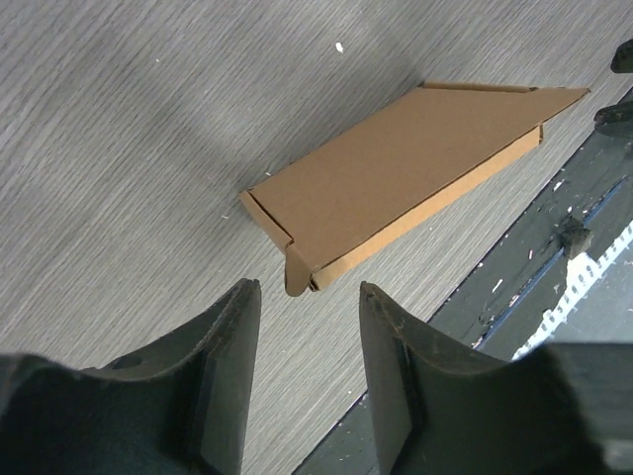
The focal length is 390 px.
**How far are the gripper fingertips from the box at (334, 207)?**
3.5 centimetres

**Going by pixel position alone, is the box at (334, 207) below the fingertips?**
no

